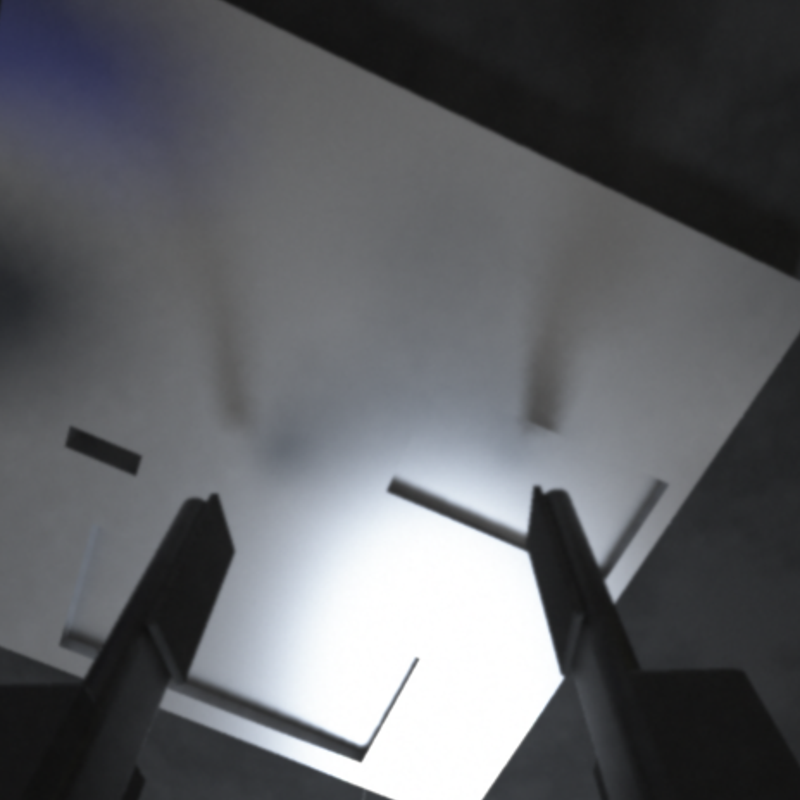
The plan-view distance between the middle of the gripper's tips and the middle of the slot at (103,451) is 0.082 m.
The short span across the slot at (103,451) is 0.007 m.
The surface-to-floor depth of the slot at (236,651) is 0.004 m.
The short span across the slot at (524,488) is 0.036 m.
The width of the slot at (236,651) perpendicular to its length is 0.050 m.
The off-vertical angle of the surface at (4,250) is 90 degrees.
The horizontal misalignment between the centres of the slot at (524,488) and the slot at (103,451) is 0.120 m.
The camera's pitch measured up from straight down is 16 degrees.
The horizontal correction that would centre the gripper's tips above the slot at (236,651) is 0.079 m.
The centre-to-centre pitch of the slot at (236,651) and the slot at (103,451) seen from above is 0.076 m.
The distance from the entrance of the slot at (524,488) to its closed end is 0.004 m.
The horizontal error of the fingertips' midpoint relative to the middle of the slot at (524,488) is 0.038 m.
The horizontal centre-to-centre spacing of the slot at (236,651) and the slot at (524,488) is 0.107 m.
